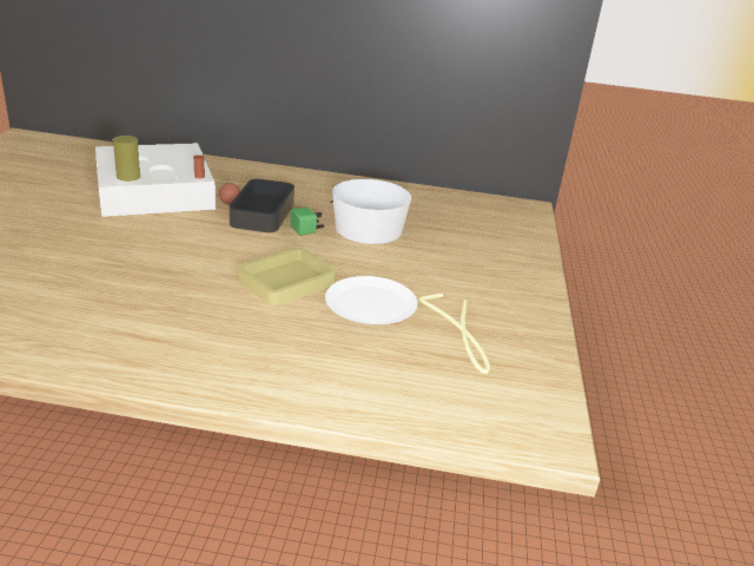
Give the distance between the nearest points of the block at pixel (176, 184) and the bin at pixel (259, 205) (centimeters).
4
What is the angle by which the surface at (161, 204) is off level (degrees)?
90
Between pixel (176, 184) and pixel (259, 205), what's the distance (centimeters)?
15
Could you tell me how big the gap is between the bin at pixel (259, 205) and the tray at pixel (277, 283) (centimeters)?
10
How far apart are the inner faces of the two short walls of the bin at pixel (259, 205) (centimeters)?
14
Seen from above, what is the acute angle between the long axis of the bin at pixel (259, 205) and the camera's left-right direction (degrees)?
83
